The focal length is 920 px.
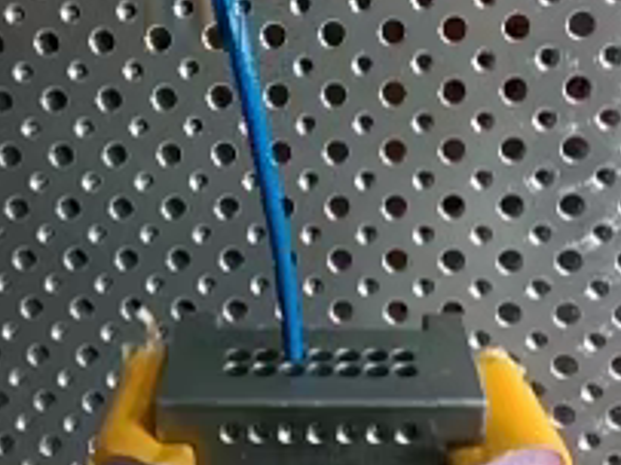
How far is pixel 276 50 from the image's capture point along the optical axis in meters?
0.31

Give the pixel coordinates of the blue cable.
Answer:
(249,99)

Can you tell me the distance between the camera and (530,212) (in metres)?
0.32

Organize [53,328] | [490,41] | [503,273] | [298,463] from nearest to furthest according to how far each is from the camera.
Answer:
[298,463] → [490,41] → [503,273] → [53,328]

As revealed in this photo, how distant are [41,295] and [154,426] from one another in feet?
0.82

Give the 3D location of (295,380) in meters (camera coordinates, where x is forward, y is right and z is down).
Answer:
(0.115, -0.002, 0.019)

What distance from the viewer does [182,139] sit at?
0.33m

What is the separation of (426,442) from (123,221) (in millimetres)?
243

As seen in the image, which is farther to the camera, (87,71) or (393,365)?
(87,71)

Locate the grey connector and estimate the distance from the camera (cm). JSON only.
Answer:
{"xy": [319, 386], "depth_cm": 11.4}

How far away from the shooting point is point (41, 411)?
0.37 m

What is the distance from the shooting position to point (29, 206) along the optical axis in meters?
0.34

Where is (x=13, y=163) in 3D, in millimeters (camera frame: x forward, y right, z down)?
(340, -109, -25)

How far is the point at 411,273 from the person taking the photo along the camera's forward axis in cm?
33.1

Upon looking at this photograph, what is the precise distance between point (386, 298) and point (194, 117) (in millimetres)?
95

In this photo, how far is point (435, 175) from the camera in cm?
31.9

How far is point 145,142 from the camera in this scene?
1.077ft

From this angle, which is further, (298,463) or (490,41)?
(490,41)

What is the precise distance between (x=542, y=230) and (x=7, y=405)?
220mm
